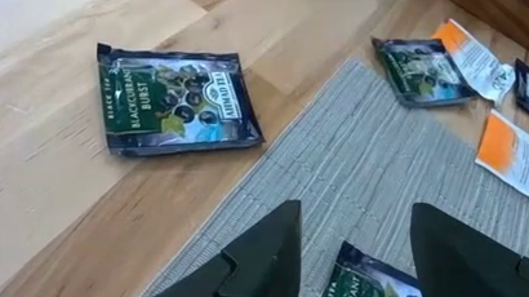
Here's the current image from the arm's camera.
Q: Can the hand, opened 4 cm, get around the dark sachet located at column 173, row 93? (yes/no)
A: no
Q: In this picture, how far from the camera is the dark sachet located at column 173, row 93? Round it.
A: 21 cm
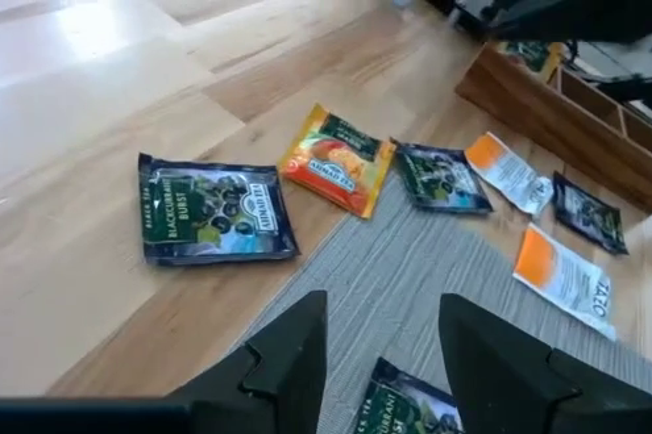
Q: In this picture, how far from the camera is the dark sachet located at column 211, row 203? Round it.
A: 22 cm
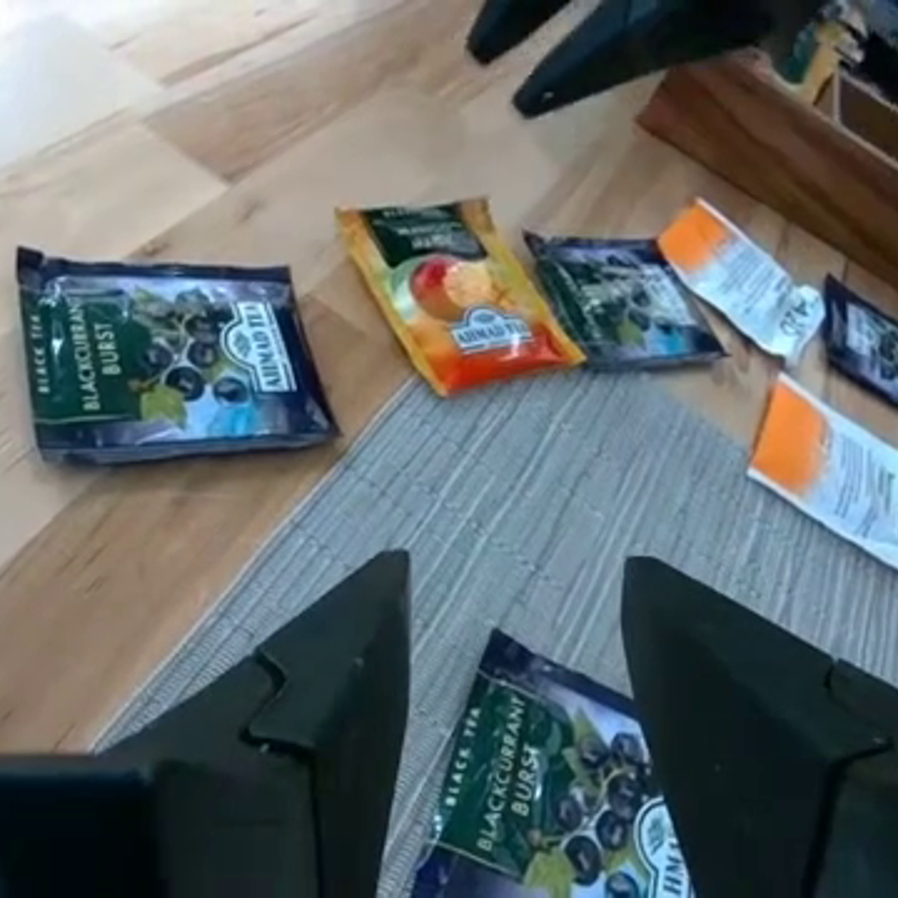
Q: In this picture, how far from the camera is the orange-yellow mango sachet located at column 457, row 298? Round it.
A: 27 cm
